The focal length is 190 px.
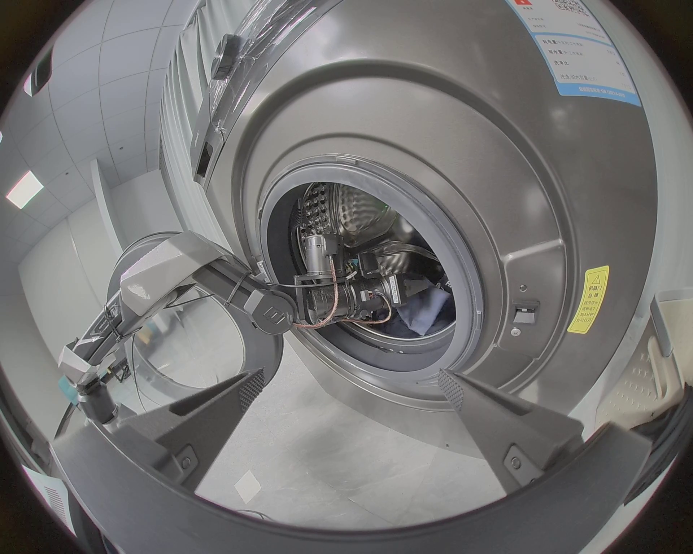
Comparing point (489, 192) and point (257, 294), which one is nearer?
point (489, 192)

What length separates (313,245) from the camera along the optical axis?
0.25 meters

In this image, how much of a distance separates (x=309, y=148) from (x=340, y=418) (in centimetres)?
69.5

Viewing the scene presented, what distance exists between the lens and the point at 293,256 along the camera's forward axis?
350 millimetres

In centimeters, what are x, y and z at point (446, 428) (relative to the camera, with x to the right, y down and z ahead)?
(18.4, 28.1, 26.3)

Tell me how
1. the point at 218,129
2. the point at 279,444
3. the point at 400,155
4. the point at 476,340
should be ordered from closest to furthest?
the point at 400,155
the point at 476,340
the point at 218,129
the point at 279,444

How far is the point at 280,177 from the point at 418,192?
0.15 m

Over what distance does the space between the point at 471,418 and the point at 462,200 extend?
12.5cm

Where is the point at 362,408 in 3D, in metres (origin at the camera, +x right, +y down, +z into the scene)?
(0.043, 0.377, 0.471)

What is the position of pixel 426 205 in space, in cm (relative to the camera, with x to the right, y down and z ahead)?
(5.3, -4.9, 11.7)

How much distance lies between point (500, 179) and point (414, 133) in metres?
0.06

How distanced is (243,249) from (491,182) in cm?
39.4

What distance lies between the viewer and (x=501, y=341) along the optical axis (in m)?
0.13

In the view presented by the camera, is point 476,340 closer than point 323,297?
Yes

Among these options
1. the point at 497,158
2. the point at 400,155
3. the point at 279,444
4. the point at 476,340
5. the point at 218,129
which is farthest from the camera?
the point at 279,444

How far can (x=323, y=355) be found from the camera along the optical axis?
1.325ft

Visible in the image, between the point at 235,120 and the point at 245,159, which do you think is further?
the point at 245,159

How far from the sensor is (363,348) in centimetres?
34.8

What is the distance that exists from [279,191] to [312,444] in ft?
2.23

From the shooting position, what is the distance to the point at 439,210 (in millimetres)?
115

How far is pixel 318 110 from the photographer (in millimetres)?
123

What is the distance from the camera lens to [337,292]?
0.25 meters

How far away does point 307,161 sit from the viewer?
15.5 centimetres
